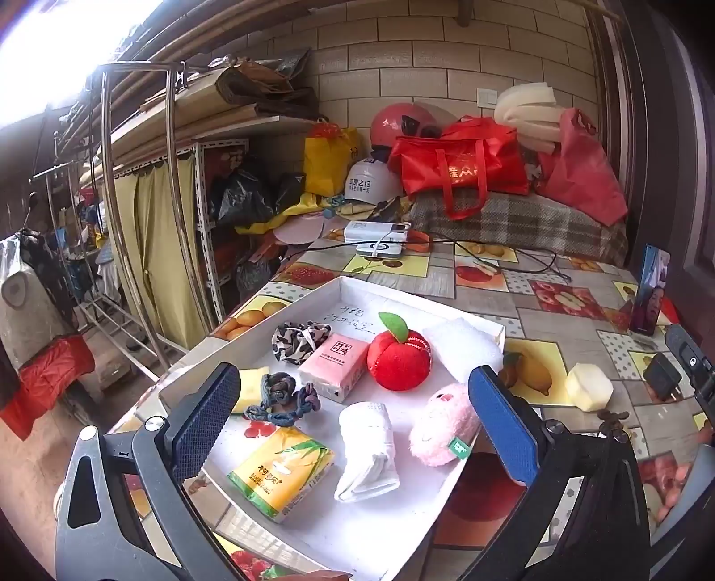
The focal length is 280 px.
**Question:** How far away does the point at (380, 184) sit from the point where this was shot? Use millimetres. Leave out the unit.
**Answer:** 862

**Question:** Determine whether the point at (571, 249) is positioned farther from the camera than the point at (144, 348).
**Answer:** No.

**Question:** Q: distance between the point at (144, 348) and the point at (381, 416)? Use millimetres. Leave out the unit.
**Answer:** 1738

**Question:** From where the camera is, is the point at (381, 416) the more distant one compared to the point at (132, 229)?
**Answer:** No.

